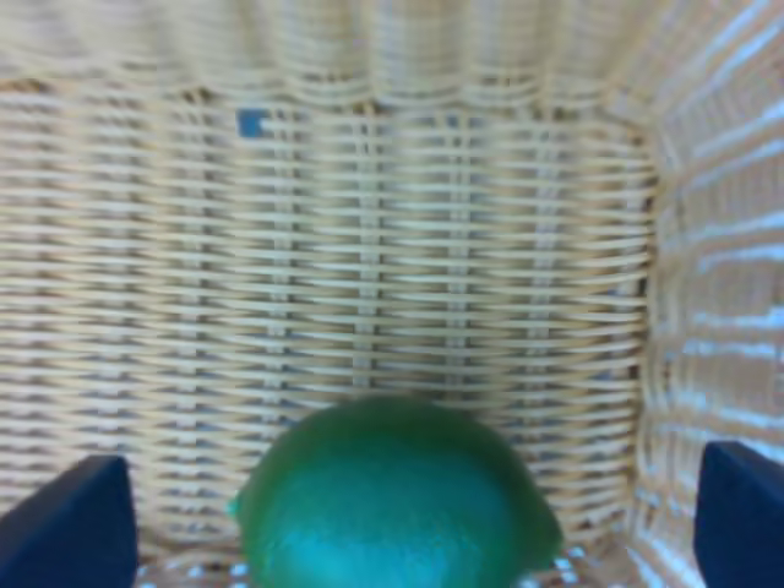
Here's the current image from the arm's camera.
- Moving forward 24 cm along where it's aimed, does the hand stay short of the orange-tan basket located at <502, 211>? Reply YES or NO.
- NO
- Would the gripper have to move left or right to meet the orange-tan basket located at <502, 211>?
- I'd say right.
